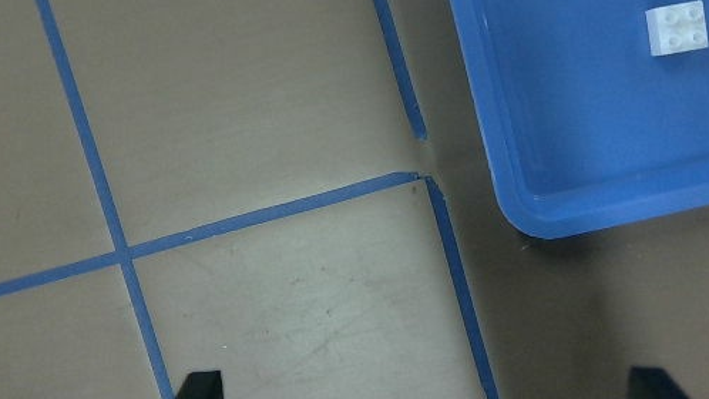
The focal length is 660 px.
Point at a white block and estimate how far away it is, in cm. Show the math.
Position in the image: (676, 26)
Edges: (673, 4), (681, 52)
Size in the image = sqrt((681 - 673)^2 + (52 - 4)^2) = 49 px
Real size: about 3.3 cm
Depth = focal length * real size / size in the image = 660 * 3.3 / 49 = 44.4 cm
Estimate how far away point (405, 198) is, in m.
0.485
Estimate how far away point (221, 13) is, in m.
0.480
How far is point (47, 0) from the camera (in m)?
0.485
